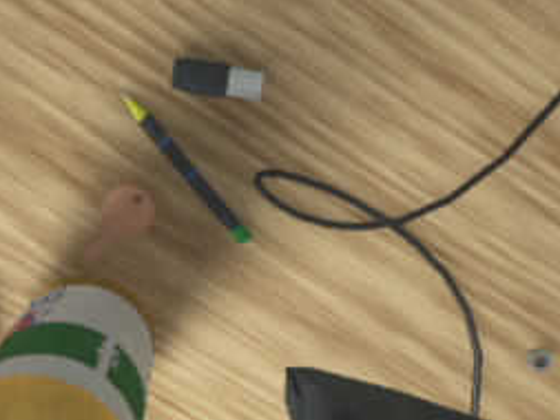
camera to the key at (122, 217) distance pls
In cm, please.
30.2 centimetres
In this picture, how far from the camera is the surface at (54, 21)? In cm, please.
28.5 centimetres
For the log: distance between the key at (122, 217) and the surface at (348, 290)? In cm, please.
11.3 centimetres
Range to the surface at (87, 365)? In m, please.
0.221 metres
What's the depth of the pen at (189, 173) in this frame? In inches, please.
11.7 inches
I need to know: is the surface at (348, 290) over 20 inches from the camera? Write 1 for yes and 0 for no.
0
